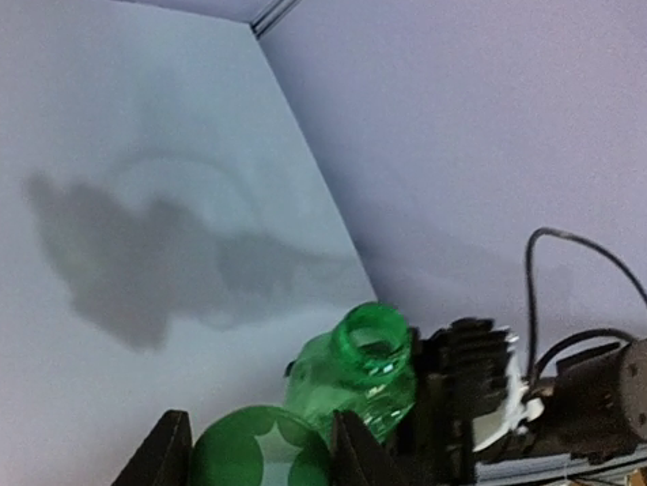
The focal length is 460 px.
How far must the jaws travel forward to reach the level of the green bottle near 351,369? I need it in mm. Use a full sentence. In the gripper's forward direction, the gap from the tips to the green bottle near 351,369 measures 60 millimetres.
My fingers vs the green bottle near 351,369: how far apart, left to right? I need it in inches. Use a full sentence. Seen from the wrist camera, the green bottle near 351,369 is offset from the fingertips by 1.4 inches right.
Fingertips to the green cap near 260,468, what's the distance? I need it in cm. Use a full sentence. The distance separating the green cap near 260,468 from the fingertips is 1.4 centimetres.
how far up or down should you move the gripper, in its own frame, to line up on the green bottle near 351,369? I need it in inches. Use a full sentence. The gripper's vertical error to the green bottle near 351,369, expressed in its own frame, is 1.7 inches down.
